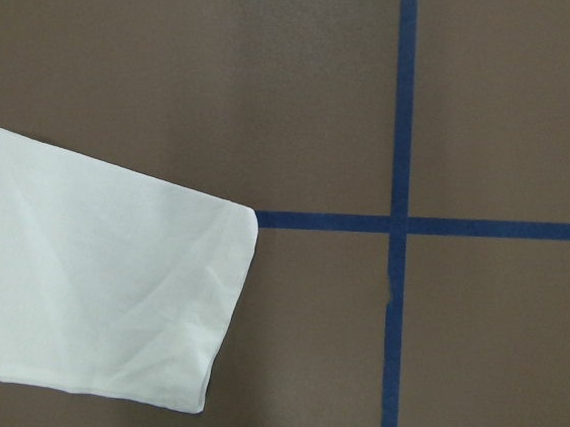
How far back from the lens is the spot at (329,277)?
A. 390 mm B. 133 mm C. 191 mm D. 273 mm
D
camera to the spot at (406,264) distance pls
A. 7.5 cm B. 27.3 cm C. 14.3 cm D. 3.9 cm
B
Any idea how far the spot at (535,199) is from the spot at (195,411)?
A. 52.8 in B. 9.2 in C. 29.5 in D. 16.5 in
B
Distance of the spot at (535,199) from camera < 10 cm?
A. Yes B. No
B
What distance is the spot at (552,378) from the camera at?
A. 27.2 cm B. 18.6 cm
A
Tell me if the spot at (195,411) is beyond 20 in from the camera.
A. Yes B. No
B
